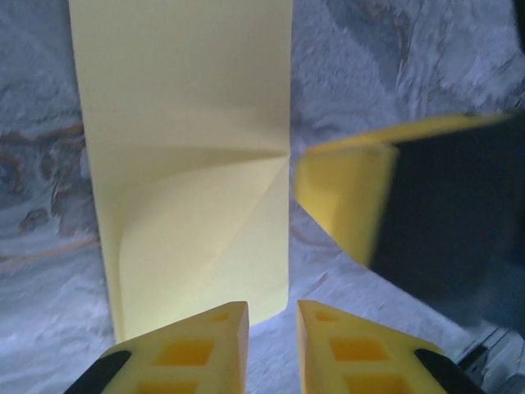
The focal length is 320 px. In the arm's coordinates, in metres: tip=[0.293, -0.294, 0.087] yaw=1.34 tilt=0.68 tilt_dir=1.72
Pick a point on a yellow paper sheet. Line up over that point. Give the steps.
Yellow paper sheet: at (184, 80)
Where the gripper would land: (178, 247)
Error right in the image ≈ 0.006 m
Error up in the image ≈ 0.074 m
Image right, in the arm's axes = (cos(yaw), sin(yaw)) = (cos(1.34), sin(1.34)) = (0.229, 0.973)
Image up, in the arm's axes = (-sin(yaw), cos(yaw)) = (-0.973, 0.229)
Move = error right * image right + error up * image up = 0.006 * (0.229, 0.973) + 0.074 * (-0.973, 0.229) = (-0.071, 0.023) m
Target = tip + move = (0.293, -0.294) + (-0.071, 0.023) = (0.222, -0.271) m
Length of the move = sqrt((-0.071)^2 + 0.023^2) = 0.075 m
Lined up to begin with (within 0.02 m)? 0.075 >= 0.02, so no
